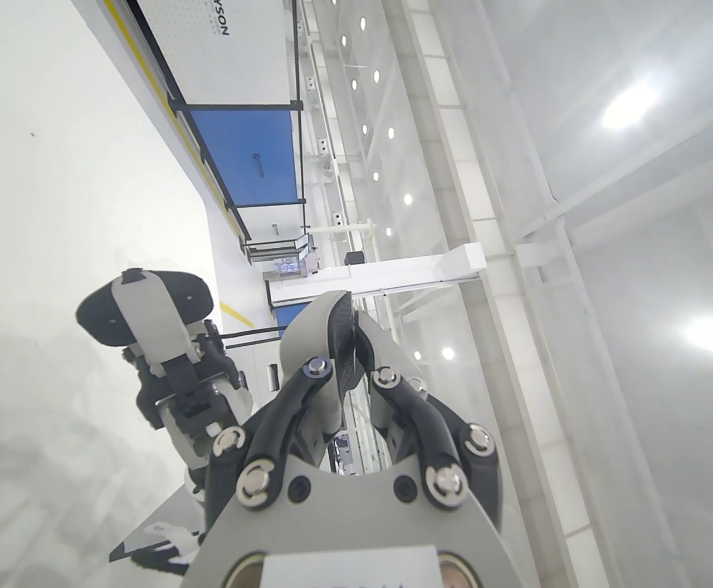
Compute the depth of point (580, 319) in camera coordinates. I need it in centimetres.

It's about 286.3 cm away.

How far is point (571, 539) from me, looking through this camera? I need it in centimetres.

The depth is 294.6 cm.

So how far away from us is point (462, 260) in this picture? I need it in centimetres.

Around 391.7 cm.

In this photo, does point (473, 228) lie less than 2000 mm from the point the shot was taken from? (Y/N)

N

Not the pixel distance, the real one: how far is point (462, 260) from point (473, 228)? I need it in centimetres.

49.2 cm or so.

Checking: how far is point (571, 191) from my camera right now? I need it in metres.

I'd estimate 2.784 m.

